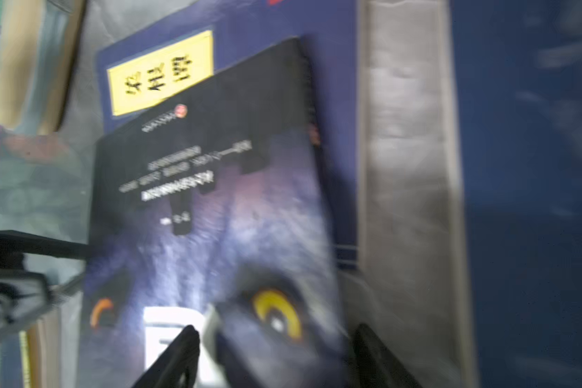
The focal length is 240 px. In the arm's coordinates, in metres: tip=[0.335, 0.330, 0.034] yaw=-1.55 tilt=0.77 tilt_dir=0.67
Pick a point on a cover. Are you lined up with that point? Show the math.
Cover: at (211, 237)
Spot straight below the gripper: (271, 336)
Error right in the picture ≈ -0.026 m
Error up in the picture ≈ 0.037 m
Picture right, in the arm's axes = (cos(yaw), sin(yaw)) = (cos(-1.55), sin(-1.55)) = (0.021, -1.000)
Picture up, in the arm's axes = (-sin(yaw), cos(yaw)) = (1.000, 0.021)
Move = error right · picture right + error up · picture up = -0.026 · (0.021, -1.000) + 0.037 · (1.000, 0.021) = (0.036, 0.027) m
Goal = tip + move = (0.335, 0.330) + (0.036, 0.027) = (0.371, 0.357) m
Distance to move = √(0.036² + 0.027²) = 0.045 m
Lined up (within 0.02 m)? 0.045 ≥ 0.02, so no
